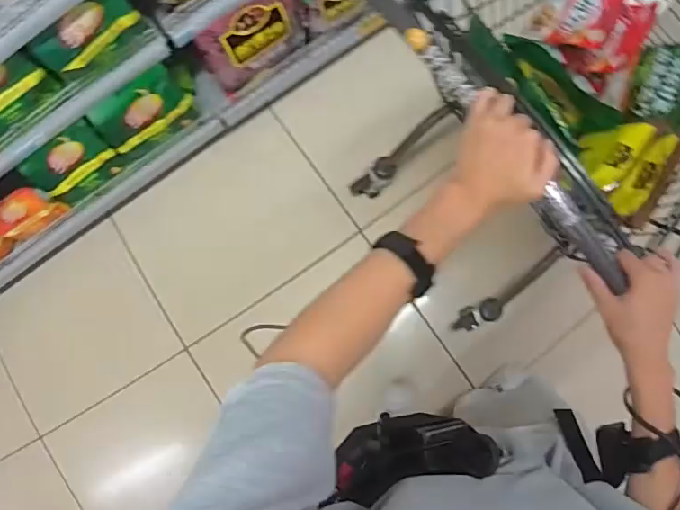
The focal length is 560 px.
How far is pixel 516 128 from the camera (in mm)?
527

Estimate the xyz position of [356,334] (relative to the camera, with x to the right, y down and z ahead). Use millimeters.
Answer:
(14, 66, 460)

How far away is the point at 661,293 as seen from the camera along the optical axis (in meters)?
0.495

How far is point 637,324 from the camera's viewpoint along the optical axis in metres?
0.497

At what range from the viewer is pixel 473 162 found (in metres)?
0.528

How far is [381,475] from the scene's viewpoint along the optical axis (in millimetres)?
550

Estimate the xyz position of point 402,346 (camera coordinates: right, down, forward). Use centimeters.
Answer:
(17.5, 25.6, 152.7)

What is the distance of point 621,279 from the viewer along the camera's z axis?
1.674 feet

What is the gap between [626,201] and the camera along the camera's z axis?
2.622 feet

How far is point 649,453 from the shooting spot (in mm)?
437

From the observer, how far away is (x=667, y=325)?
49.5 centimetres

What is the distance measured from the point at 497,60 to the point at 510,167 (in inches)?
13.90

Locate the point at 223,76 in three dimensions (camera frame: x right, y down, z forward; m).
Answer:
(-0.304, -0.462, 1.373)

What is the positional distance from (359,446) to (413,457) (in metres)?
0.069
